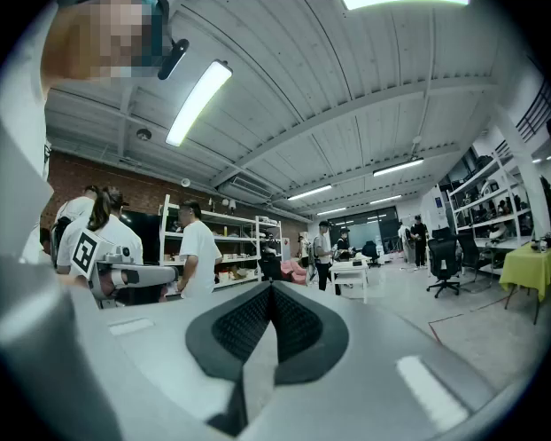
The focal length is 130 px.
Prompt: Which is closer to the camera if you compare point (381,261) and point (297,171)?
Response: point (297,171)

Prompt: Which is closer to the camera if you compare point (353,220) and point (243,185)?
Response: point (243,185)

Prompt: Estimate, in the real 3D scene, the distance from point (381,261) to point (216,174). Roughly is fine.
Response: 6.9 meters

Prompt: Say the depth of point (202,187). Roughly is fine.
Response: 2.9 meters

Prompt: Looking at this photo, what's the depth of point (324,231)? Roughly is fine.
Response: 2.6 meters

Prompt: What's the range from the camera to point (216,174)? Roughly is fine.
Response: 3.0 meters

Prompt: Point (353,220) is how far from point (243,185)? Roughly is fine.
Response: 5.1 meters

